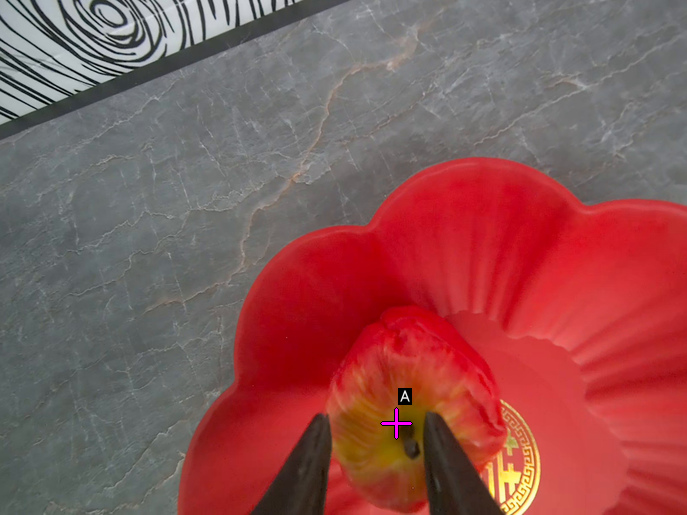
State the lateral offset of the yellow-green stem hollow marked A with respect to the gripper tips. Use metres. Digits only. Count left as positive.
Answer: -0.006
